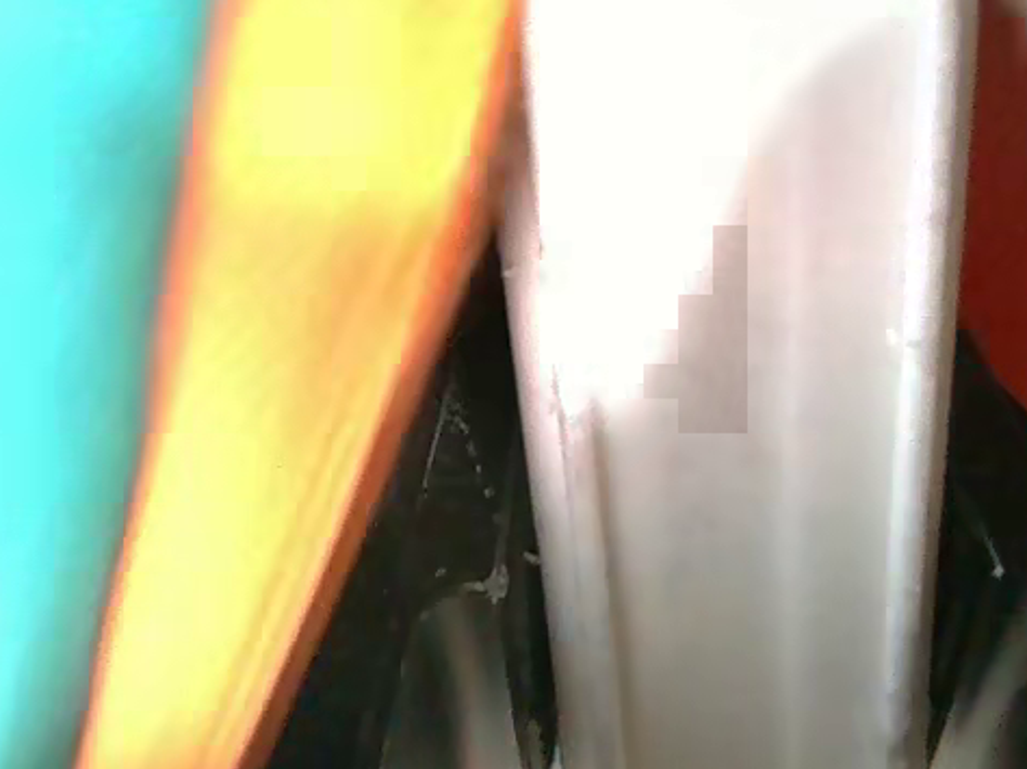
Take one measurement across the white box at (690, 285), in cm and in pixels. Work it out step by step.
Physical span ≈ 3.1 cm
Opposite edges: (505, 276), (953, 300)
Apparent span = sqrt((953 - 505)^2 + (300 - 276)^2) = 449 px
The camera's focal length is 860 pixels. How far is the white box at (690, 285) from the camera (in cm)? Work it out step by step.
Depth = focal length * physical span / apparent span = 860 * 3.1 / 449 = 5.9 cm
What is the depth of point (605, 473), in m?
0.06
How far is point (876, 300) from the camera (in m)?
0.06
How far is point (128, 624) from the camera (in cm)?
6.1
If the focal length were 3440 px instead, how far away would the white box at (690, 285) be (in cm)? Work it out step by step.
Depth = focal length * physical span / apparent span = 3440 * 3.1 / 449 = 23.8 cm
